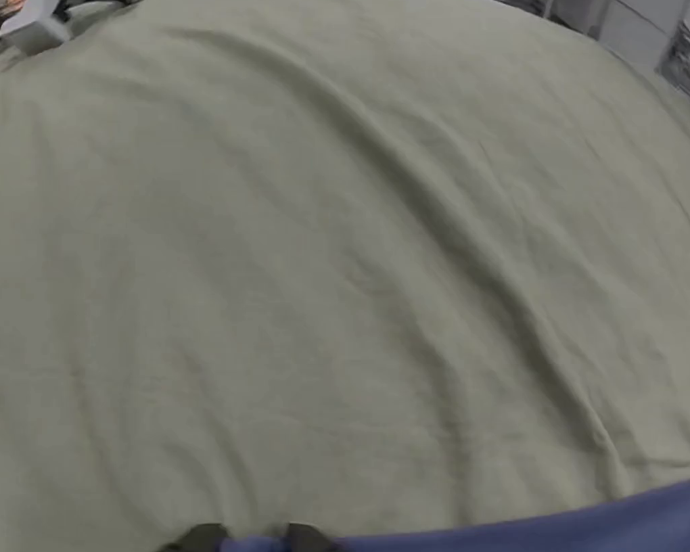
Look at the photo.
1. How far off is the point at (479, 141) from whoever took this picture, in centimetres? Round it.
Roughly 22 cm from the viewpoint.
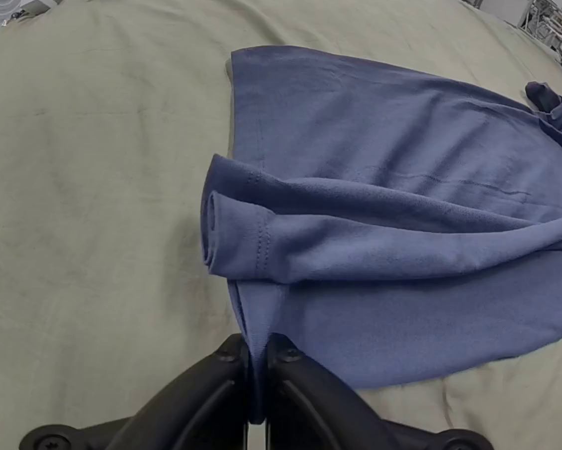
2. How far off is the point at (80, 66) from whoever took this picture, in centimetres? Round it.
Roughly 24 cm from the viewpoint.
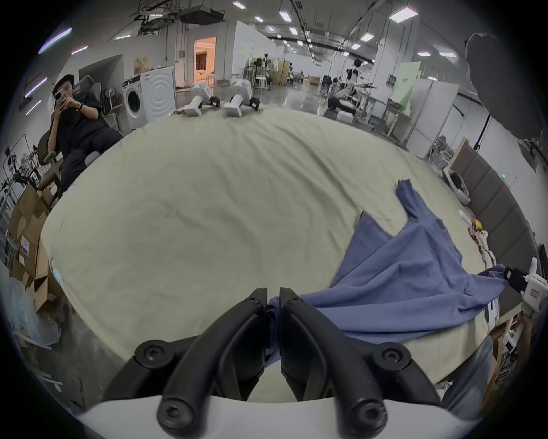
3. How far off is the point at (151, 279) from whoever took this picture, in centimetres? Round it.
Roughly 18 cm from the viewpoint.
